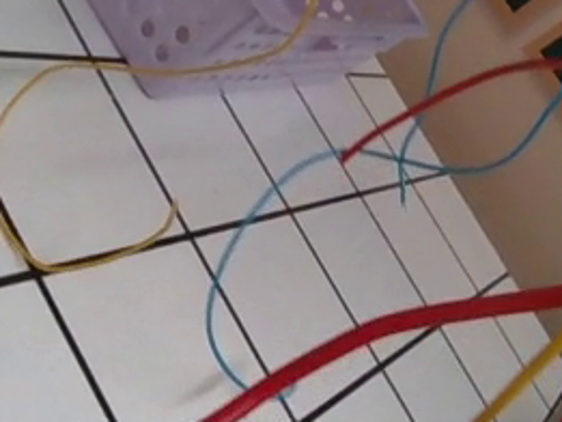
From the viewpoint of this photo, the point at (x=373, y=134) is 63.4 cm away.
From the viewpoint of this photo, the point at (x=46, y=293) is 30.9 cm away.
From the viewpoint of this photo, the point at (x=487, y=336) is 61.0 cm away.
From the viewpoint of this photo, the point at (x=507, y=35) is 76.7 cm away.
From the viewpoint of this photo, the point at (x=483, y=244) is 71.0 cm away.
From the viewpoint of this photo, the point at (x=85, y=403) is 29.6 cm away.
